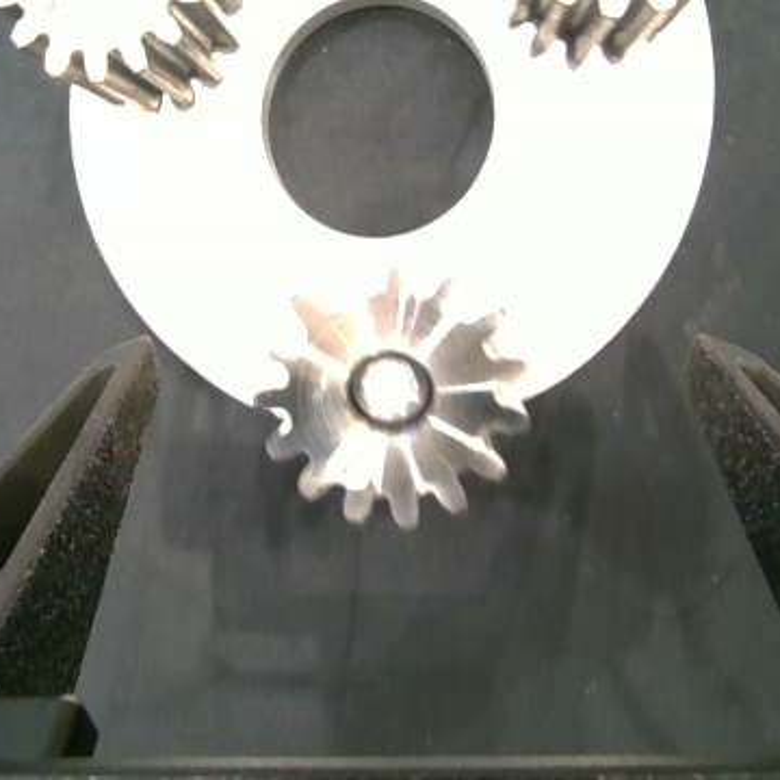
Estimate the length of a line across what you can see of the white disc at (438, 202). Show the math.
Real size ≈ 13.5 cm
Edge pixels: (83, 202), (694, 202)
Apparent size = 694 − 83 = 611 px
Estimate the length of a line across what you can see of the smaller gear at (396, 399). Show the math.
Real size ≈ 4.3 cm
Edge pixels: (351, 520), (438, 289)
Apparent size = √((438 − 351)² + (520 − 289)²) = 247 px
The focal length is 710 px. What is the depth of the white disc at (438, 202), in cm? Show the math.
Depth = focal length × real size ÷ apparent size = 710 × 13.5 ÷ 611 = 15.7 cm
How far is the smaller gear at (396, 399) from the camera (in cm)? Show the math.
Depth = focal length × real size ÷ apparent size = 710 × 4.3 ÷ 247 = 12.4 cm
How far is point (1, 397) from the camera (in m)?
0.179
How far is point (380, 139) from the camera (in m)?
0.157
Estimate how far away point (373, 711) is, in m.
0.182
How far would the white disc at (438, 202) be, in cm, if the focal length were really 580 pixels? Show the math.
Depth = focal length × real size ÷ apparent size = 580 × 13.5 ÷ 611 = 12.8 cm
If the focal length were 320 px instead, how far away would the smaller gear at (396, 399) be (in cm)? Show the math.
Depth = focal length × real size ÷ apparent size = 320 × 4.3 ÷ 247 = 5.6 cm
